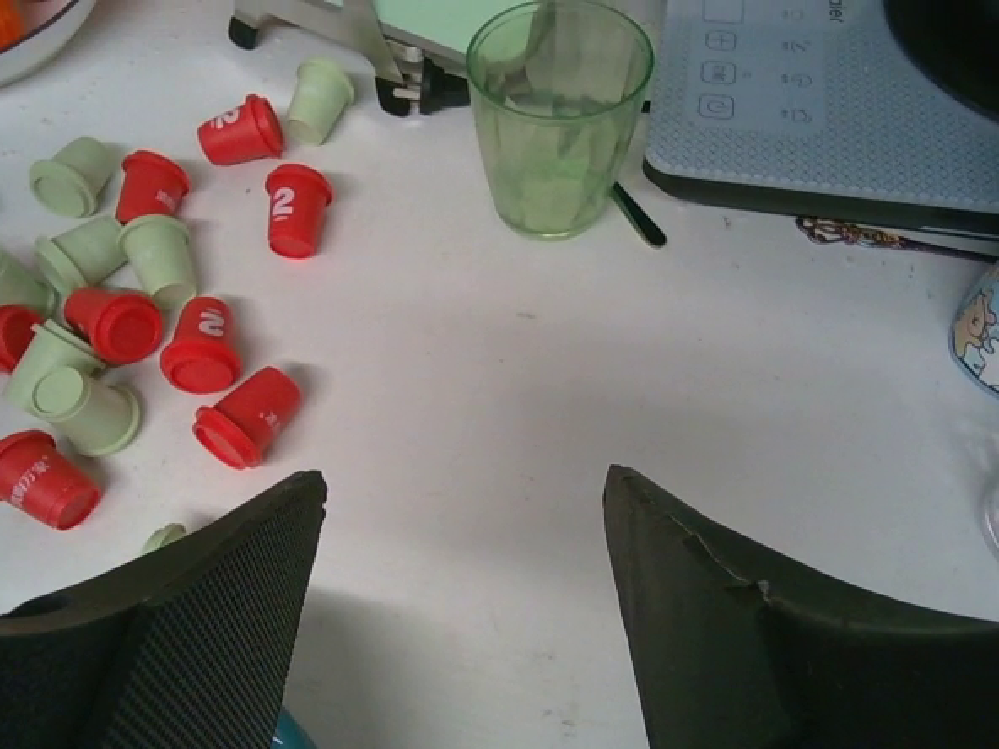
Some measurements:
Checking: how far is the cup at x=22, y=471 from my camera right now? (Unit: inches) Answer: Somewhere near 11.3 inches.
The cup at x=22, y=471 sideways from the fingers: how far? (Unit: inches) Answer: Roughly 7.3 inches to the left for the cup at x=22, y=471.
